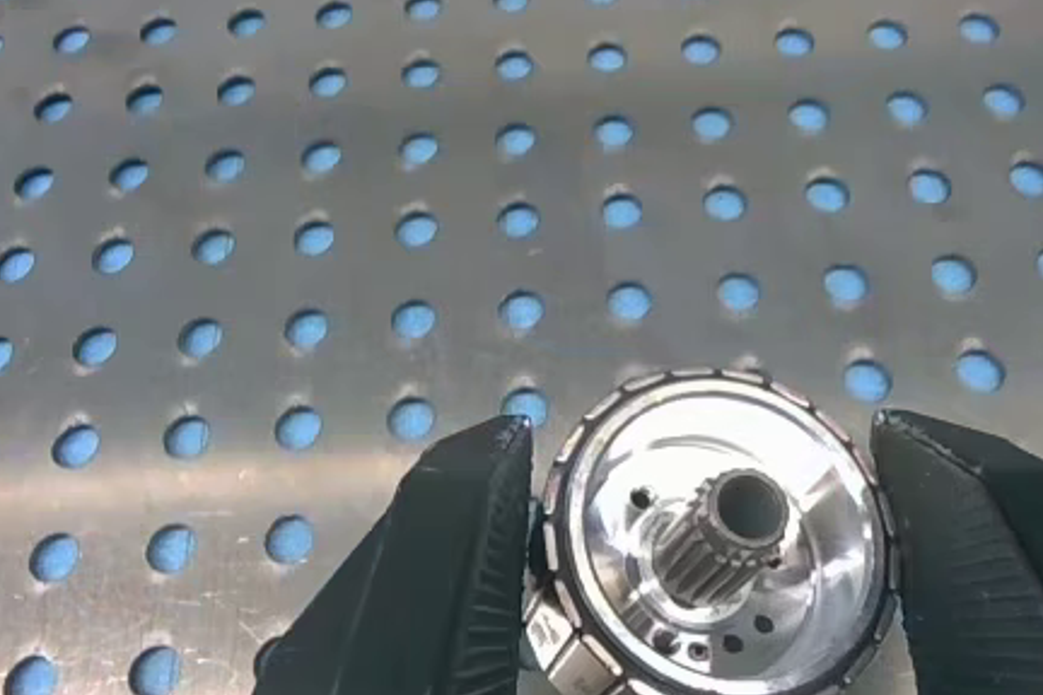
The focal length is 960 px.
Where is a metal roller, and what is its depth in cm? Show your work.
Pixel: (715, 580)
Endpoints: (544, 556), (894, 556)
Apparent size = 894 - 544 = 350 px
Physical size ≈ 3.5 cm
Distance from the camera = focal length * physical size / apparent size = 960 * 3.5 / 350 = 9.6 cm
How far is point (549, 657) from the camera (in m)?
0.102
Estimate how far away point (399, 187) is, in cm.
16.6
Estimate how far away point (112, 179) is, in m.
0.168
